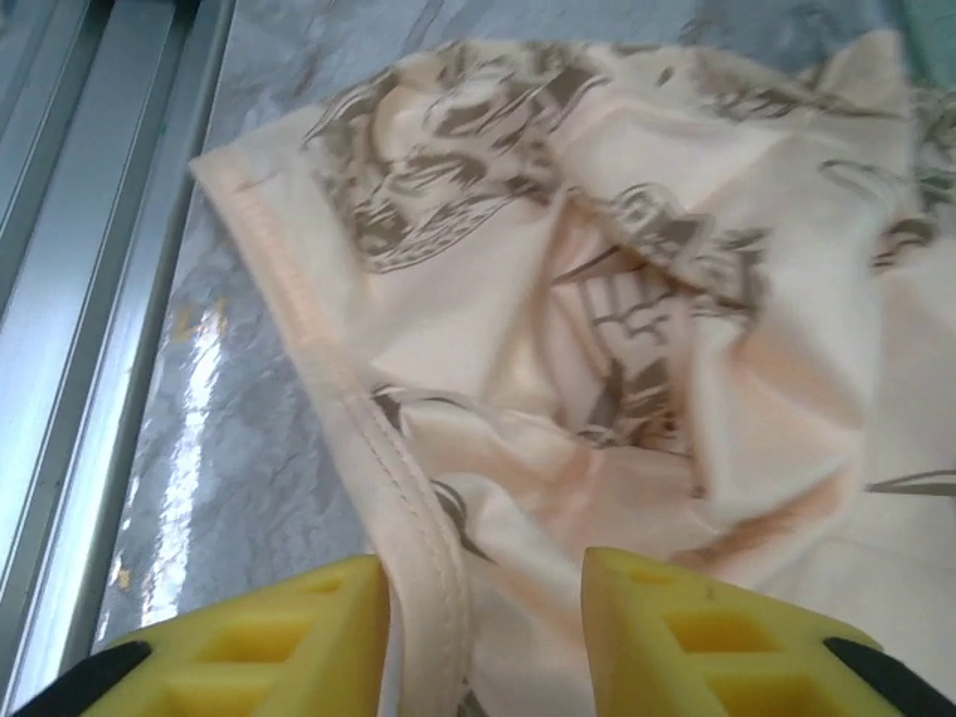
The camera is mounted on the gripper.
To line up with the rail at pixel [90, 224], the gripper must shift left.
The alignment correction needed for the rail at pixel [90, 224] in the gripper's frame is 126mm left and 32mm up.
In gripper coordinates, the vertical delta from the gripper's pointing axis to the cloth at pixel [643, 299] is 19mm up.
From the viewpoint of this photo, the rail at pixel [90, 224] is 185mm away.
